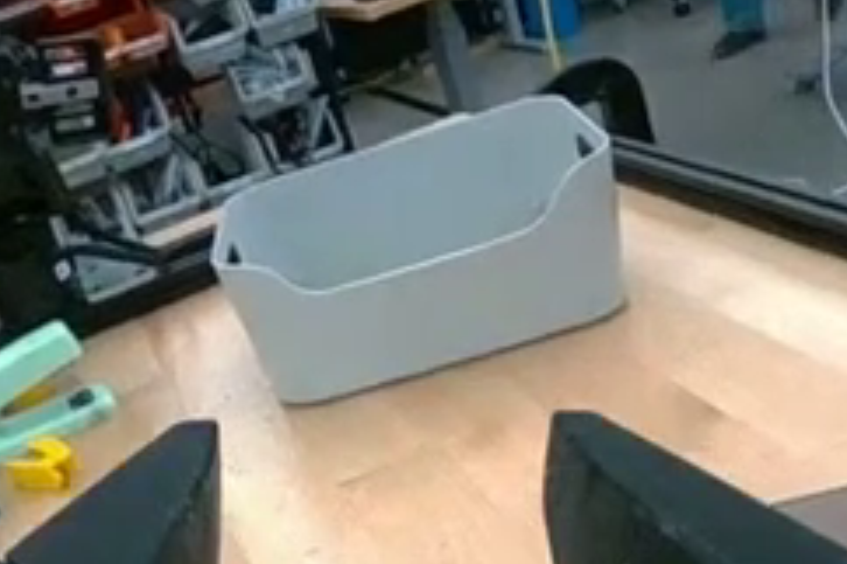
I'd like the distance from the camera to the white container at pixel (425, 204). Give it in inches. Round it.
25 inches.
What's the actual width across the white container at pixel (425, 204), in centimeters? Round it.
18 centimeters.
